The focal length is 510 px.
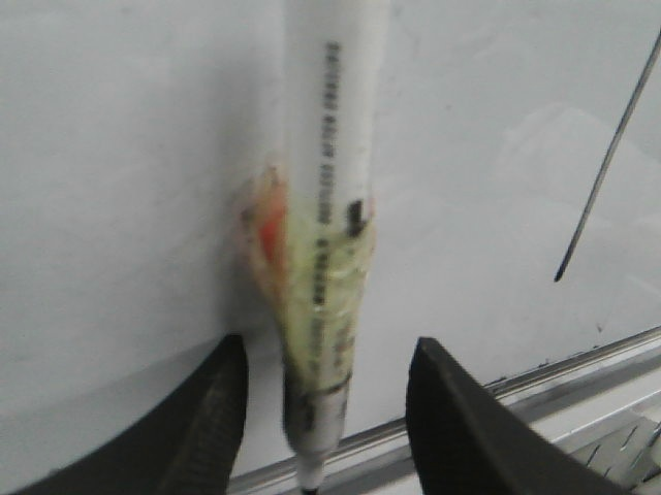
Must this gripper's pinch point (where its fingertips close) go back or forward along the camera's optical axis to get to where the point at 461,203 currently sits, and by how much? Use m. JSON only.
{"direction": "forward", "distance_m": 0.024}

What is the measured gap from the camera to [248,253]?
11.3cm

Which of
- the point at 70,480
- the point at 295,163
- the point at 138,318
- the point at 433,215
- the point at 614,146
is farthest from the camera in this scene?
the point at 614,146

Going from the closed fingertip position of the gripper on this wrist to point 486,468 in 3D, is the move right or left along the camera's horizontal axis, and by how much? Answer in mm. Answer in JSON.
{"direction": "right", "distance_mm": 21}

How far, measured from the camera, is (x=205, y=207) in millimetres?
103

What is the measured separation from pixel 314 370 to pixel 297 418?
15mm

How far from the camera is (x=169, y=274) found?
0.350 ft

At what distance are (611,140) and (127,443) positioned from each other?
0.511 ft

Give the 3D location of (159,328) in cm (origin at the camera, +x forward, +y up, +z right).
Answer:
(11.2, -2.2, -3.8)

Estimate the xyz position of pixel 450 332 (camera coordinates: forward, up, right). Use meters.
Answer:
(0.168, -0.035, 0.039)

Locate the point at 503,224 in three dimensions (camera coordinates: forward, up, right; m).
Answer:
(0.153, 0.001, 0.052)

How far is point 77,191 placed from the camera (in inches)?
3.54

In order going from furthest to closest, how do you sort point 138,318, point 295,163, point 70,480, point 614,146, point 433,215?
point 614,146, point 433,215, point 138,318, point 295,163, point 70,480

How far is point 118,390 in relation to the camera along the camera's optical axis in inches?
4.54

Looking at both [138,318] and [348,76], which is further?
[138,318]

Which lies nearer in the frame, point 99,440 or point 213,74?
point 213,74

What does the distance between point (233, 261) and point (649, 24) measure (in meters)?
0.129

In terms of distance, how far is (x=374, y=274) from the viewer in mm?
137

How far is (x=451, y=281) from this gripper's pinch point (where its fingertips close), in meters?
0.056

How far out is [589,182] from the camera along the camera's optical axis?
0.164m

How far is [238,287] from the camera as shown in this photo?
0.116 m

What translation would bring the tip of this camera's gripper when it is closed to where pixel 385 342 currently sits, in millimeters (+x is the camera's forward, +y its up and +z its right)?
(38, -2, 17)

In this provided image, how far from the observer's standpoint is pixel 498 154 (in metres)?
0.137

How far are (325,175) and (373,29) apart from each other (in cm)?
3.1

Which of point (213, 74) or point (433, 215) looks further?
point (433, 215)
